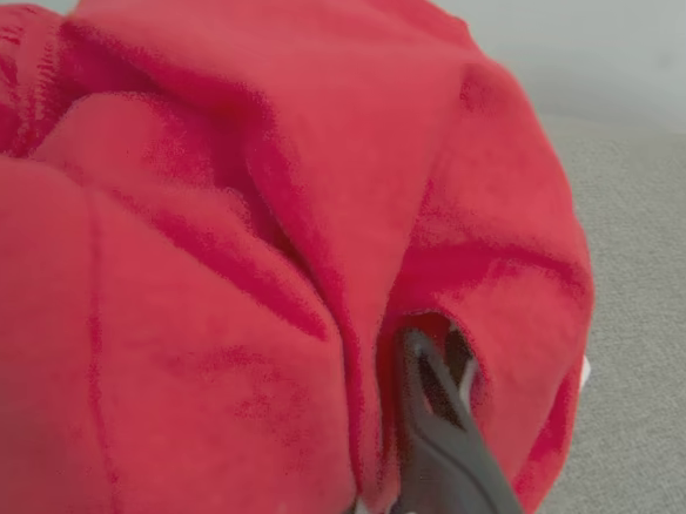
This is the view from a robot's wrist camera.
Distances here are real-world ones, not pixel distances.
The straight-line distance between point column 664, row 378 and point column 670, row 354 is 1.5 centimetres.
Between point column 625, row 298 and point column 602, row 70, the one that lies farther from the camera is point column 602, row 70.
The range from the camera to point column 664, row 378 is 25.3 centimetres.
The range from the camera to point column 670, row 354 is 26.2 centimetres.
